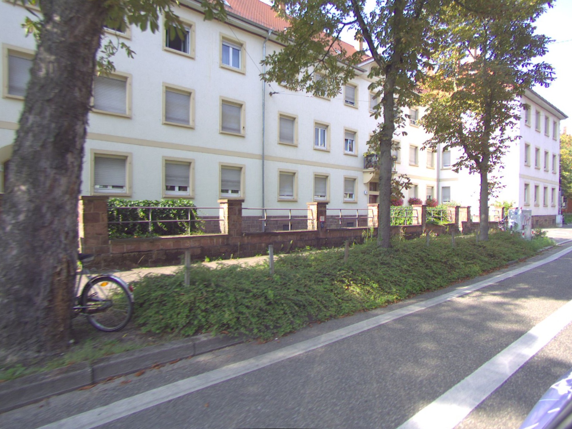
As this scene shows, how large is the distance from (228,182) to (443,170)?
21514mm

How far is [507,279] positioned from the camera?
7839 millimetres

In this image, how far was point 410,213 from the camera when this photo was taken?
18818 millimetres

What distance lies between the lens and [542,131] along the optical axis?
2998 cm

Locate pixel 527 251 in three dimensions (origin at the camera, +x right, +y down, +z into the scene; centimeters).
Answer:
(807, 120, 1208)

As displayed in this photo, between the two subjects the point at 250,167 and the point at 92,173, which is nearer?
the point at 92,173

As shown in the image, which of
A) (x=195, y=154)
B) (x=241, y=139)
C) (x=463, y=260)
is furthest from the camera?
(x=241, y=139)

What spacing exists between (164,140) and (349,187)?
12.6 meters

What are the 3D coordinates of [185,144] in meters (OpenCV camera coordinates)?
(-4.43, -2.96, 15.41)

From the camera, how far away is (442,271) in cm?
770

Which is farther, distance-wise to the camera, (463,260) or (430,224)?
(430,224)

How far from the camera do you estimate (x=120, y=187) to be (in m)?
13.9

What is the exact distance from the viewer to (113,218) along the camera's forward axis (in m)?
8.50

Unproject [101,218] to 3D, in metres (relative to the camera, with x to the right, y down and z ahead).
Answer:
(-4.11, 0.10, 7.82)

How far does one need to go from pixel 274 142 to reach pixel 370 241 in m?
11.9

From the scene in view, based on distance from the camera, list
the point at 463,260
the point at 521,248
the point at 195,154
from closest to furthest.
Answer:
the point at 463,260 → the point at 521,248 → the point at 195,154

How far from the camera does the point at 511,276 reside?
8099 millimetres

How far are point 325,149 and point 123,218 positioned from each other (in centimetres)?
1470

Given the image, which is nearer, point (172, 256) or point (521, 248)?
point (172, 256)

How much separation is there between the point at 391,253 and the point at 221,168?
1112 centimetres

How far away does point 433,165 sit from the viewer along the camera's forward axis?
30.1m

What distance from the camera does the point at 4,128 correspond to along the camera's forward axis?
1123 centimetres

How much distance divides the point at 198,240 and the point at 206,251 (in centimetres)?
37
